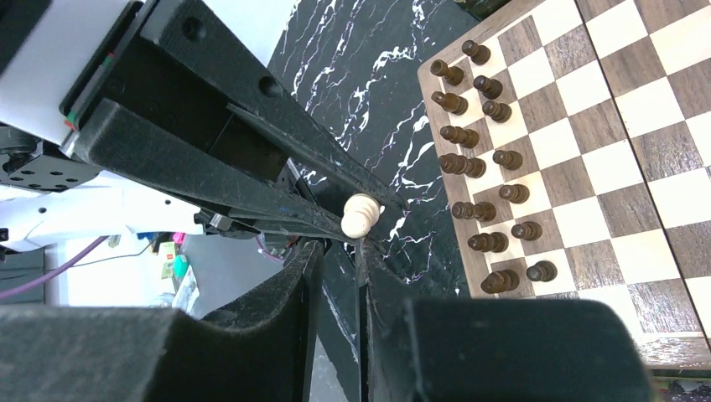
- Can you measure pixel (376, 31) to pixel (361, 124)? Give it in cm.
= 11.5
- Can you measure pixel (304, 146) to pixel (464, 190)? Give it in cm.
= 21.0
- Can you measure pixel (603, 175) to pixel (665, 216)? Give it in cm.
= 4.3
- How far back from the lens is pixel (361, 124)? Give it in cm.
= 46.1
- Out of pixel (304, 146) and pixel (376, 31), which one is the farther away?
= pixel (376, 31)
